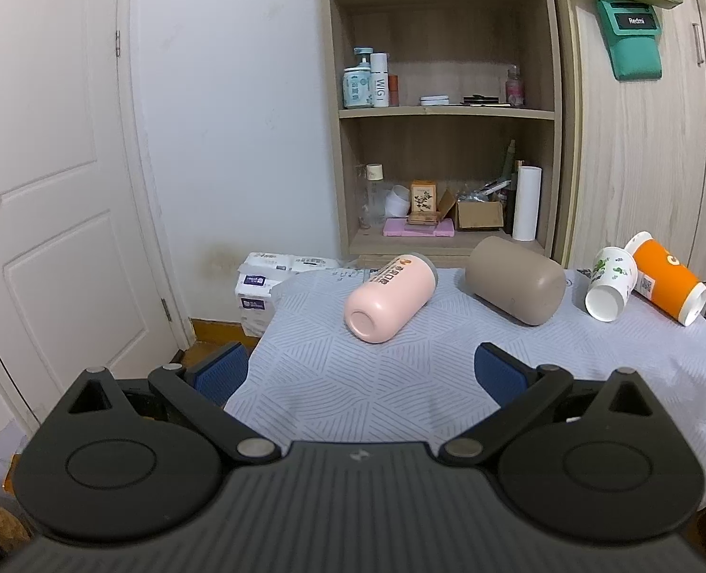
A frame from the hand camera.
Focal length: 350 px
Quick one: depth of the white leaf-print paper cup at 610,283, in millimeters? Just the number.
326
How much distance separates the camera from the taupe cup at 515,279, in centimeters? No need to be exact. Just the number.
35
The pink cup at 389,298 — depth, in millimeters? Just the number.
341
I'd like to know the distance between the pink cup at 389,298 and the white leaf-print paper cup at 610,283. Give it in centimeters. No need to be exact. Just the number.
26
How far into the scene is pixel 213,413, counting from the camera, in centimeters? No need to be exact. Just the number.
7
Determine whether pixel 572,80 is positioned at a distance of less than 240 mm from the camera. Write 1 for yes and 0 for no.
0
